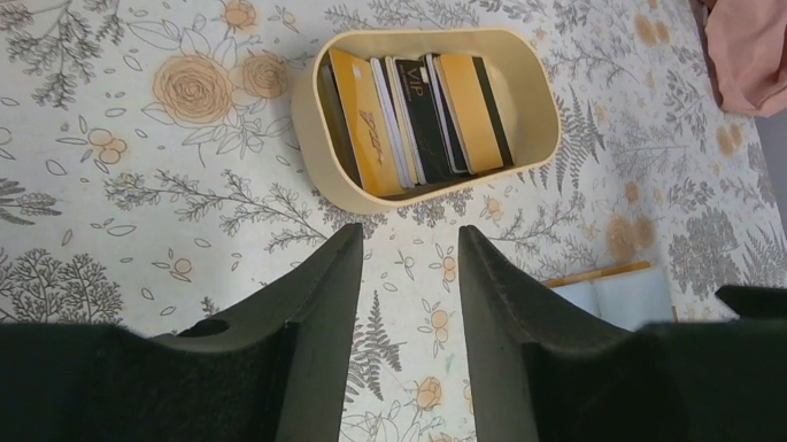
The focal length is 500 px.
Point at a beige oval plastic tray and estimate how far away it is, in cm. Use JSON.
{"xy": [518, 77], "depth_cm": 38.4}
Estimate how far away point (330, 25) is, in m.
0.32
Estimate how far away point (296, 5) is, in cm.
31.0
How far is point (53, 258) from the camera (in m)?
0.21
